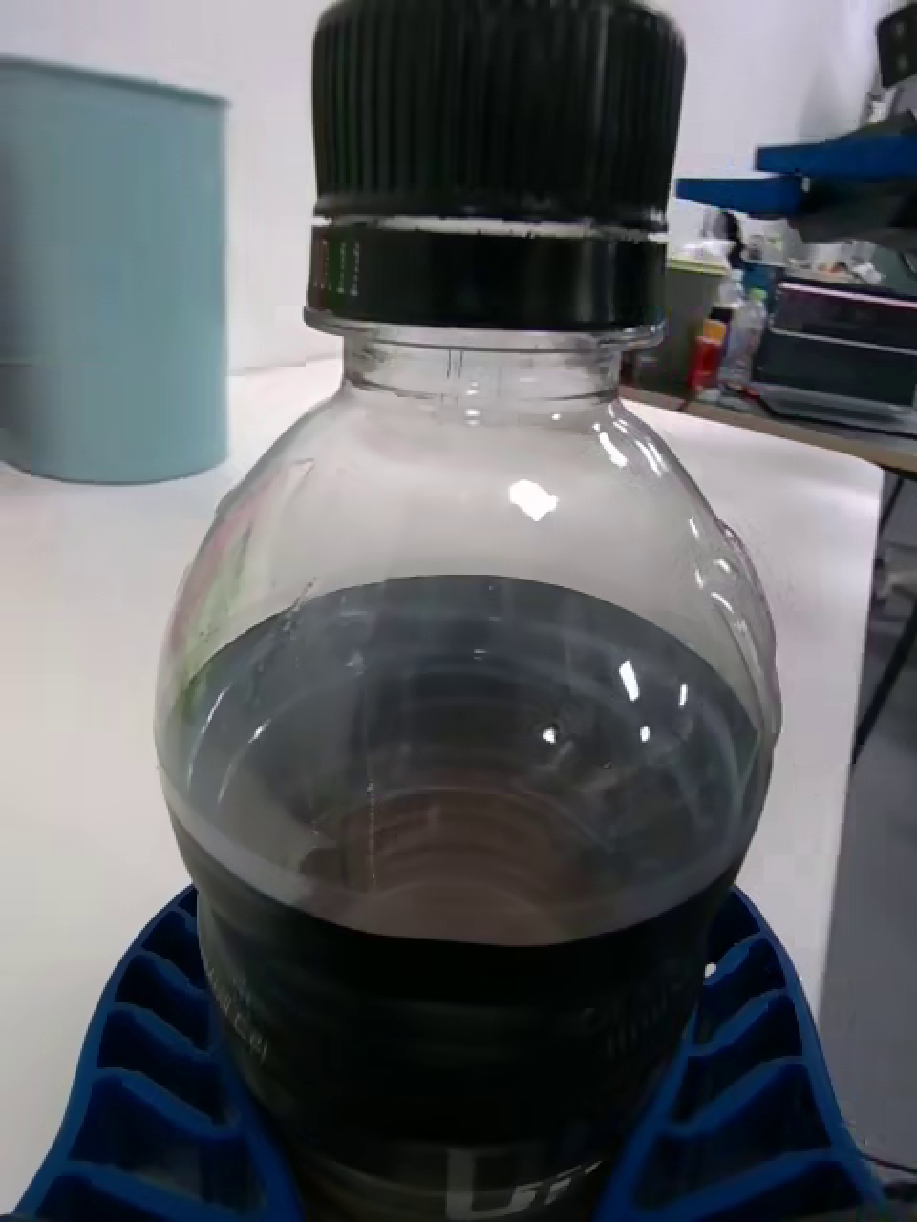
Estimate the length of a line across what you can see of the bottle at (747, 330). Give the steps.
Actual size ~ 22.3 cm
Edge pixels: (731, 387), (759, 290)
Size in the image = sqrt((759 - 731)**2 + (387 - 290)**2) = 101 px
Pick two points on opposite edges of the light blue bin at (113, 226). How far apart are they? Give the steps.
Actual size ~ 22.1 cm
Edge pixels: (113, 77), (113, 482)
Size in the image = 482 - 77 = 405 px
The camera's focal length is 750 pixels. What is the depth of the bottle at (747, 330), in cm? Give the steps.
Depth = focal length * actual size / size in the image = 750 * 22.3 / 101 = 165.6 cm
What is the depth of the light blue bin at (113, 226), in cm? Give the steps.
Depth = focal length * actual size / size in the image = 750 * 22.1 / 405 = 40.9 cm
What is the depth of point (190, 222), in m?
0.442
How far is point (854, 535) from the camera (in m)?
0.575
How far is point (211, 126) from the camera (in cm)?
43.0
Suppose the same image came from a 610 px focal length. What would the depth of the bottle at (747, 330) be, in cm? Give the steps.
Depth = focal length * actual size / size in the image = 610 * 22.3 / 101 = 134.7 cm
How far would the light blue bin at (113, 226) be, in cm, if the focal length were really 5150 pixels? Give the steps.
Depth = focal length * actual size / size in the image = 5150 * 22.1 / 405 = 281.0 cm
